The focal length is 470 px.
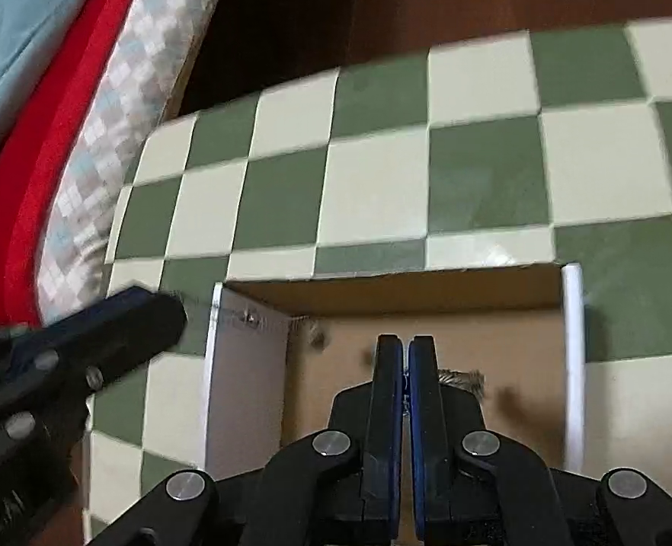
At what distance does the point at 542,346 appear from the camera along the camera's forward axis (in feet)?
0.731

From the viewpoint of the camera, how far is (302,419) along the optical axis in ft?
0.896

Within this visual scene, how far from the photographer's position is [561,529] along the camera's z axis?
5.5cm

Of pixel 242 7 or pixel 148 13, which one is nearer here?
pixel 148 13

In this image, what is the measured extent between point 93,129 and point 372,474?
0.532 m

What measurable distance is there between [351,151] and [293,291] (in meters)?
0.124

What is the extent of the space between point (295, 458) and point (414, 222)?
21.7cm

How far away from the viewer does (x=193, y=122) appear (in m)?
0.410

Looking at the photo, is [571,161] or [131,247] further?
[131,247]

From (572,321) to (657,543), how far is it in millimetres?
121

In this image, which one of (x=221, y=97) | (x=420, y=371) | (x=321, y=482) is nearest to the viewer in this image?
(x=321, y=482)

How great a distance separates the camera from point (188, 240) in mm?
363

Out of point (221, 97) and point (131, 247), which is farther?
point (221, 97)

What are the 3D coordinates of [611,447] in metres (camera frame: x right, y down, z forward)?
(0.132, 0.091, 0.193)

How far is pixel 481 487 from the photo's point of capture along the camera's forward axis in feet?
0.243

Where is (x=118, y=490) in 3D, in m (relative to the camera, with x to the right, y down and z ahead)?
(-0.185, 0.181, 0.332)

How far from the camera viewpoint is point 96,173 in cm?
46.3

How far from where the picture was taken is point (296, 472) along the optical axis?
75mm

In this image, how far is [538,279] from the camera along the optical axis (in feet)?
0.615

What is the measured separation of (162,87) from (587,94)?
477 millimetres

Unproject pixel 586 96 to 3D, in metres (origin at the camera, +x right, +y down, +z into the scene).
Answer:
(0.153, -0.109, 0.246)

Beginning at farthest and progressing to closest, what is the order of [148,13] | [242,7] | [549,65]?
[242,7], [148,13], [549,65]

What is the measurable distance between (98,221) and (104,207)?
0.017 meters
